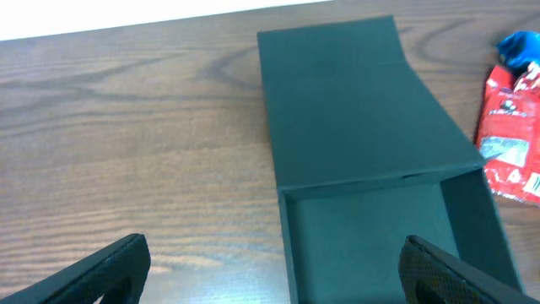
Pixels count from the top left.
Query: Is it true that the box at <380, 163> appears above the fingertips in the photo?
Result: Yes.
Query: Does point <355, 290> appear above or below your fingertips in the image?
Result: Point <355, 290> appears below the fingertips in the image.
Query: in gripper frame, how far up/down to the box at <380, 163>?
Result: Move the gripper 2.1 in down.
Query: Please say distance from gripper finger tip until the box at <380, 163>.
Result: Around 7.9 in to the box at <380, 163>.
